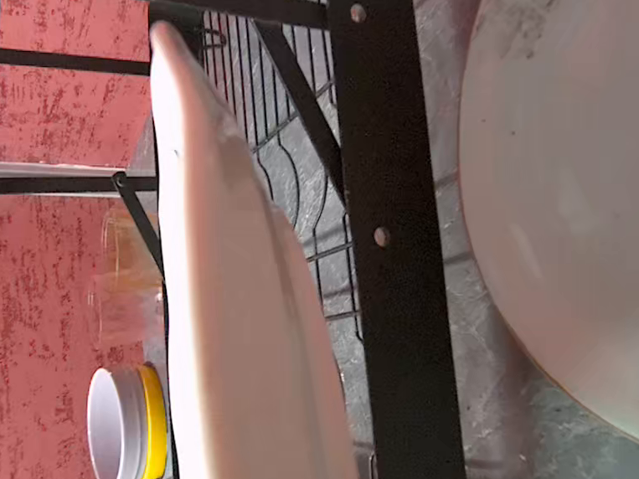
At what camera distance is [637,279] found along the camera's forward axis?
0.185 m

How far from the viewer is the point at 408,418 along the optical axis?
23.2 cm

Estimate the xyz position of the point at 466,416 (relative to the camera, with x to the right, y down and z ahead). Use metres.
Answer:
(0.072, 0.082, 0.274)

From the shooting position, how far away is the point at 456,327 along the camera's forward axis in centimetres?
28.0

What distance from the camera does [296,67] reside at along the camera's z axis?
24.3 centimetres

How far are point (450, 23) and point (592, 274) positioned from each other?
5.70 inches

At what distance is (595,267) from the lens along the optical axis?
0.645 feet

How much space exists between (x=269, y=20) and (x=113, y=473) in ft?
1.582

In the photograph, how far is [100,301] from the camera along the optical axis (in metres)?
0.644

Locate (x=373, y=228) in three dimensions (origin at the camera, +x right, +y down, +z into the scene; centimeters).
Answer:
(2.3, -0.4, 24.0)

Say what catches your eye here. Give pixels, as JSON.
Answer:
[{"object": "plate", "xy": [266, 433]}]

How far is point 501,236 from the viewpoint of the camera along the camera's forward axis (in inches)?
8.71

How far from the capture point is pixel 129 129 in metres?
0.878

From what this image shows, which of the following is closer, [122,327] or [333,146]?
[333,146]

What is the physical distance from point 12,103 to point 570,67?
0.758m

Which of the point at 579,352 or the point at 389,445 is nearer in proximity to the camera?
the point at 579,352

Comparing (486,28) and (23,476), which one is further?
(23,476)

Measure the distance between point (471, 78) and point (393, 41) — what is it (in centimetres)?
5.0
